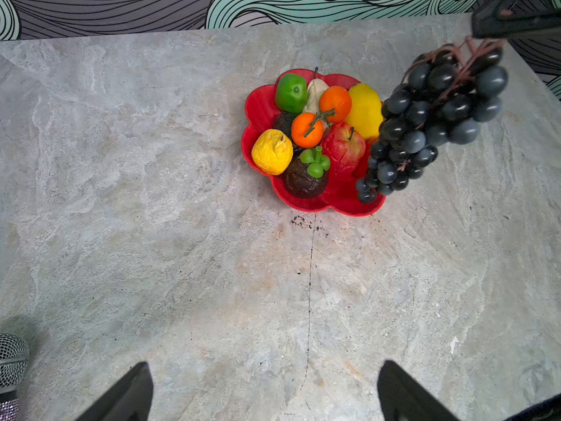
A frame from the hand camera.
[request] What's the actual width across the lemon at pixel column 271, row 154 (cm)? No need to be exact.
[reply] 5
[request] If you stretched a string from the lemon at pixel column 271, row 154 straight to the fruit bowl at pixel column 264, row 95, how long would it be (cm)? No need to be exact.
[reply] 13
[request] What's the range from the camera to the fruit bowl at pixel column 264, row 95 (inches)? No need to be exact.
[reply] 16
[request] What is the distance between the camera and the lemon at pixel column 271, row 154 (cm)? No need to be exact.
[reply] 33
